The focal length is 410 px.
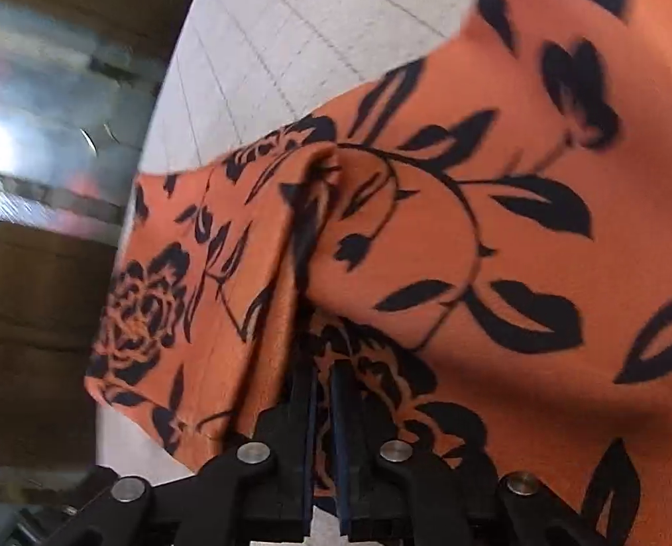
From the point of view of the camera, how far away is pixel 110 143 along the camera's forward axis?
601mm

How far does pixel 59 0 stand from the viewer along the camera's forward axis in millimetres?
460

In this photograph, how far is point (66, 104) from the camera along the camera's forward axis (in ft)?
1.732

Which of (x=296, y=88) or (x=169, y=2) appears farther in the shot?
(x=169, y=2)

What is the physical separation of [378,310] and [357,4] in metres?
0.151

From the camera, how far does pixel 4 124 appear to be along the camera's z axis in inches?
17.88

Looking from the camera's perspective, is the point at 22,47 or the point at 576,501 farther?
the point at 22,47

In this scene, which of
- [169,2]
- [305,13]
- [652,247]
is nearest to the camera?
[652,247]

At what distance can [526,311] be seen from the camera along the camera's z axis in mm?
89

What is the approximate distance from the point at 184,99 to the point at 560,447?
32.3 cm

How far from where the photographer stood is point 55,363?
1.833ft

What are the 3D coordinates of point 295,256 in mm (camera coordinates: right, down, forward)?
(-13, -5, 129)

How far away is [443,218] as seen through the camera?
0.365ft

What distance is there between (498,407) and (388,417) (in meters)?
0.028

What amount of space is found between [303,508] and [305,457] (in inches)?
0.54

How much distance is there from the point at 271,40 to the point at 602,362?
0.231 meters

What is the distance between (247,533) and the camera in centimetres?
6.6

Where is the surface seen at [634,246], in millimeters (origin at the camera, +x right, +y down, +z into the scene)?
(69, -6, 75)

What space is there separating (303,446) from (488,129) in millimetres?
96

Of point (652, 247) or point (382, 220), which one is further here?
point (382, 220)

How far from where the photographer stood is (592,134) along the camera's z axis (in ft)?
0.273

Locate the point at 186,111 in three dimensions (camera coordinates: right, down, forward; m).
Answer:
(-0.112, -0.121, 0.274)

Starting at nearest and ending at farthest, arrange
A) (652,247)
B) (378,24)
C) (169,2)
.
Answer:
(652,247) < (378,24) < (169,2)
